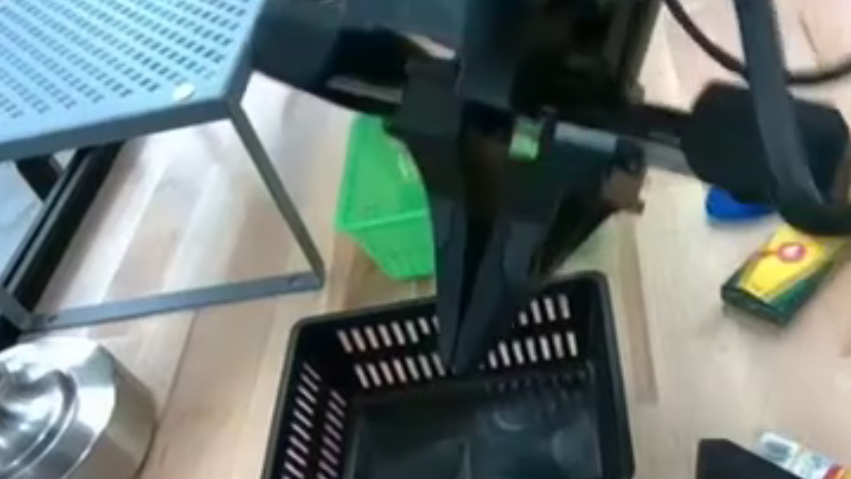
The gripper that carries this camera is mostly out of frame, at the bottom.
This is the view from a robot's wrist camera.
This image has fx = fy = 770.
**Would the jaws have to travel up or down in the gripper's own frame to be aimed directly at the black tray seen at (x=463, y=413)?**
down

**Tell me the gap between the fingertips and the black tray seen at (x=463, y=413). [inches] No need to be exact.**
11 inches

